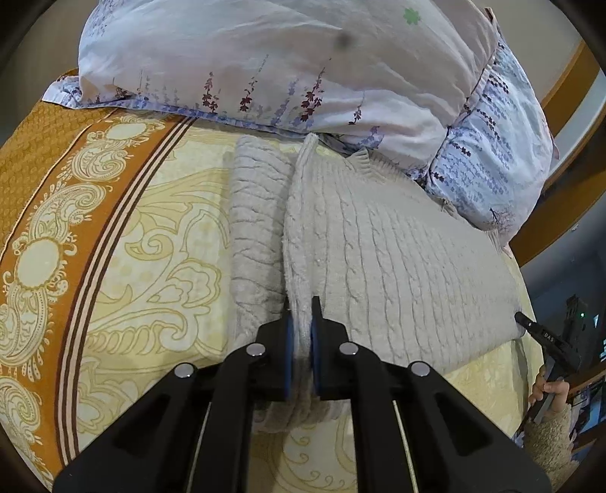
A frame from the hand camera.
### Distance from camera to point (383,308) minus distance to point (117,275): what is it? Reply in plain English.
From the camera, point (383,308) is more distant than point (117,275) by 4.1 cm.

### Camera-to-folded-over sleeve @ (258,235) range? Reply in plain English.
The estimated depth of the folded-over sleeve @ (258,235) from the camera is 13.6 cm.

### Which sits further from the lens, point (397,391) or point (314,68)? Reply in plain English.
Of the two, point (314,68) and point (397,391), the farther is point (314,68).

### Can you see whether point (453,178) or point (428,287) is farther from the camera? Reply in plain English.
Between point (453,178) and point (428,287), the object deeper in the scene is point (453,178).

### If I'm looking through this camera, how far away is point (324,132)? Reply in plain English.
Seen from the camera, point (324,132) lies at a depth of 23.9 cm.

